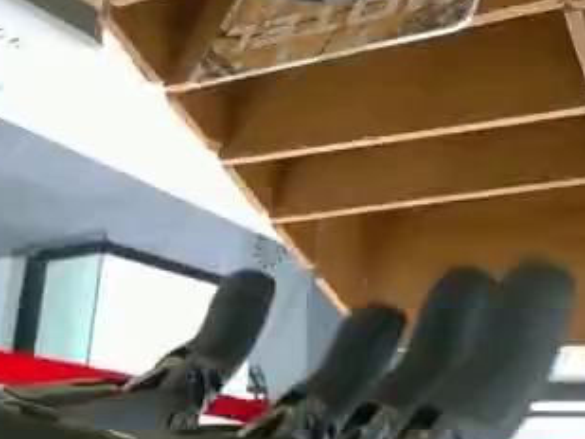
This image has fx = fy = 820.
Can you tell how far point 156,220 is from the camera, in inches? Approx. 130.1 in.
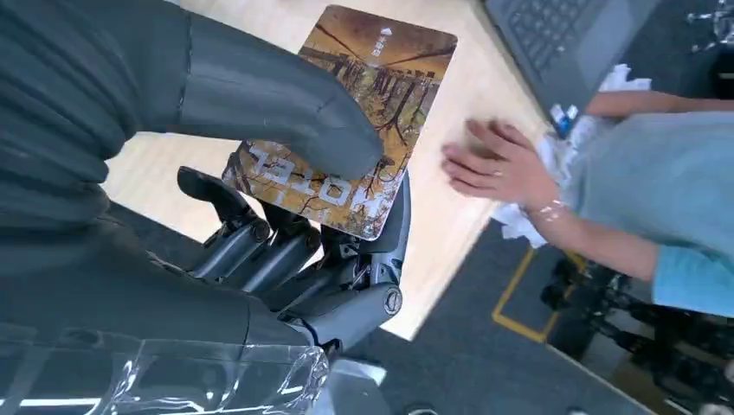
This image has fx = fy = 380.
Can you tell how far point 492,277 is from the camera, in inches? Approx. 73.3 in.
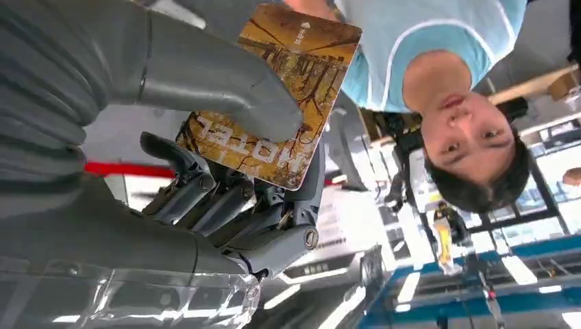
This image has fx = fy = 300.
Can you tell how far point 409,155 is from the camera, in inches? Approx. 74.1 in.
